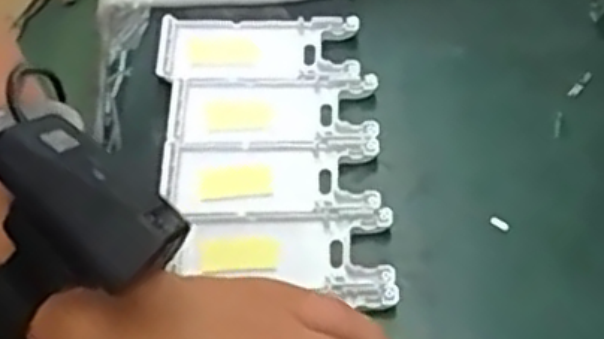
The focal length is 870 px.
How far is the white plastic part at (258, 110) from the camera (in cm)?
45.1
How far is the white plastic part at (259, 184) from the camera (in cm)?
43.2
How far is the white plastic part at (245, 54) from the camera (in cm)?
46.9
